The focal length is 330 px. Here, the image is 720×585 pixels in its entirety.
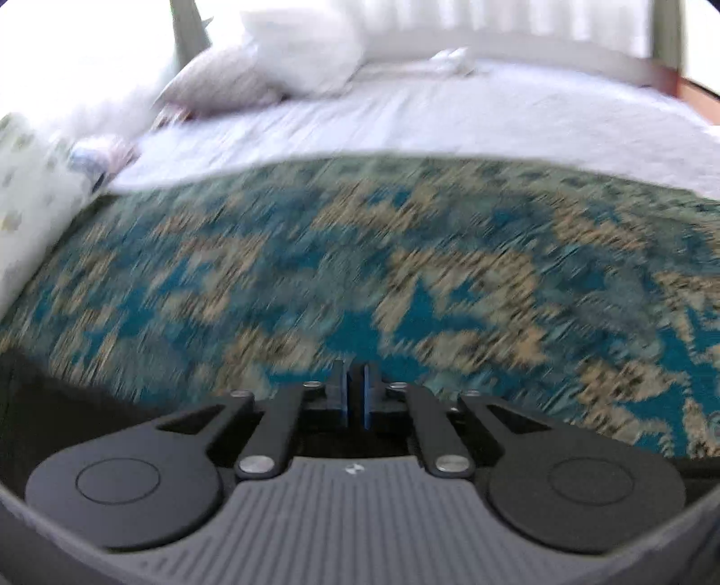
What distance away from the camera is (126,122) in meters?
1.05

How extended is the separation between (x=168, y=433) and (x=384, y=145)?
0.45 meters

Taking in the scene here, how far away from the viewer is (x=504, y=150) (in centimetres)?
39.1

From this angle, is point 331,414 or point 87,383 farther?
point 87,383

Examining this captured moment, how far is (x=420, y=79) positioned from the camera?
0.79 metres

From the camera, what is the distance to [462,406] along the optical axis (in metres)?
0.08

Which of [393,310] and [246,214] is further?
[246,214]

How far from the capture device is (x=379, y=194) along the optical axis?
13.31 inches

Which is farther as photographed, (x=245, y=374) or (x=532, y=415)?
(x=245, y=374)

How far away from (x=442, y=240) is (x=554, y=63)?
1.38 meters

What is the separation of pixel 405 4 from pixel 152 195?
4.105ft

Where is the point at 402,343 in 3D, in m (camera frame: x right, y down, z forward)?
(0.027, 0.032, 0.205)

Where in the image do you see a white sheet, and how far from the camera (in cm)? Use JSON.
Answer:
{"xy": [405, 117], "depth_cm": 52.9}

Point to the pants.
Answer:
(54,405)

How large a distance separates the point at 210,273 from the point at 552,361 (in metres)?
0.28

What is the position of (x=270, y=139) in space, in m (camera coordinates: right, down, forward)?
(-0.157, -0.270, 0.546)

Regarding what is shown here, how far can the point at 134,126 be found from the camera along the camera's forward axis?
3.608 ft

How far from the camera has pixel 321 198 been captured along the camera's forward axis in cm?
34.6

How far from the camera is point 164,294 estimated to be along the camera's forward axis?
0.27m
